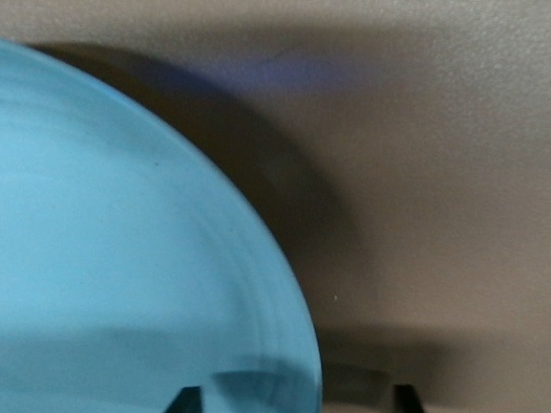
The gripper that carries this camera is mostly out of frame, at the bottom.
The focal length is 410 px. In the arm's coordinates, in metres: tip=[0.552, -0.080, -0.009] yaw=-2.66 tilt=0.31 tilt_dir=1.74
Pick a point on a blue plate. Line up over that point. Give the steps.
Blue plate: at (140, 284)
Where the gripper would land: (299, 397)
Error right in the image ≈ -0.055 m
Error up in the image ≈ 0.052 m
Image right, in the arm's axes = (cos(yaw), sin(yaw)) = (cos(-2.66), sin(-2.66)) = (-0.886, -0.463)
Image up, in the arm's axes = (-sin(yaw), cos(yaw)) = (0.463, -0.886)
Move = error right × image right + error up × image up = -0.055 × (-0.886, -0.463) + 0.052 × (0.463, -0.886) = (0.073, -0.021) m
New position = tip + move = (0.552, -0.080) + (0.073, -0.021) = (0.625, -0.101) m
Distance to move = √(0.073² + (-0.021)²) = 0.076 m
Lined up before moving (within 0.02 m)? 0.076 ≥ 0.02, so no
